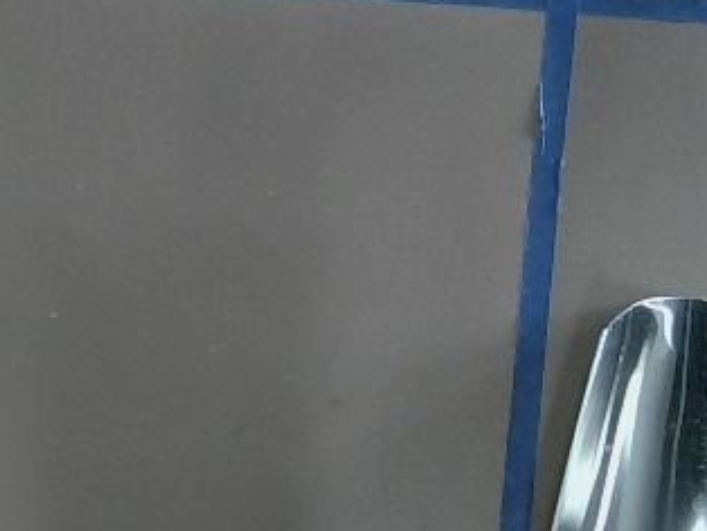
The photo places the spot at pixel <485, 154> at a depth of 34.2 cm.
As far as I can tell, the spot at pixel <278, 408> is 34.5 cm from the camera.
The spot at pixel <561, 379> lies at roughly 34.2 cm from the camera.
